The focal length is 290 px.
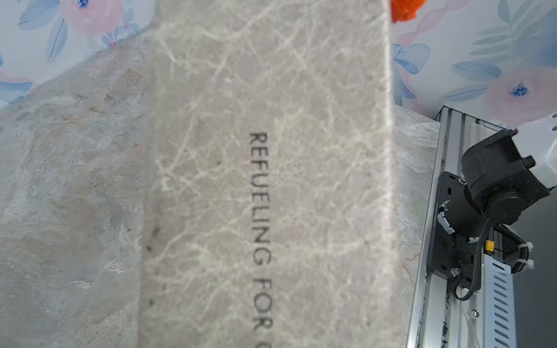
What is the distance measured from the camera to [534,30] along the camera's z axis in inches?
20.86

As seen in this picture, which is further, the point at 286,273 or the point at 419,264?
the point at 419,264

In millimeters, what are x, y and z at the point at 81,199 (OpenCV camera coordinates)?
(-285, 35, 401)

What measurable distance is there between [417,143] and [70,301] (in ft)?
2.017

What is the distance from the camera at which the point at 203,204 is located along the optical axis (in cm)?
6.9

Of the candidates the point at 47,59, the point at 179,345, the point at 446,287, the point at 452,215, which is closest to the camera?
the point at 179,345

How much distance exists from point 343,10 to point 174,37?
44 millimetres

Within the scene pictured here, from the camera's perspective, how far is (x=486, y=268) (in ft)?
1.412

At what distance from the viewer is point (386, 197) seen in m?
0.069

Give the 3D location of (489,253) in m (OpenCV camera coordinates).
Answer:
(0.321, 0.114, 0.447)

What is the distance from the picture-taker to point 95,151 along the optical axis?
456 mm

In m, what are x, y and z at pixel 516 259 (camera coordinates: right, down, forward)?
(0.360, 0.122, 0.446)

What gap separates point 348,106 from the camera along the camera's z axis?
7.2cm

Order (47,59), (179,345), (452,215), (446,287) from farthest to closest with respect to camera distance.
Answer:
(47,59) → (452,215) → (446,287) → (179,345)

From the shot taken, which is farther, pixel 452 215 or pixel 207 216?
pixel 452 215

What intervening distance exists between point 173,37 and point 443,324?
1.445 ft

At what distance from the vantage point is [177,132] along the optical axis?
7.2 cm

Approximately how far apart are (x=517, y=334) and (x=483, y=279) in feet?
0.225

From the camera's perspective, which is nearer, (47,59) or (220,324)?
(220,324)

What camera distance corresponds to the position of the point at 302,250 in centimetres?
6.7

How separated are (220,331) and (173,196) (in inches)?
1.26

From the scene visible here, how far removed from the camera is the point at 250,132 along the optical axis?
0.071 meters

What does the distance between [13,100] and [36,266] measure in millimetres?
325
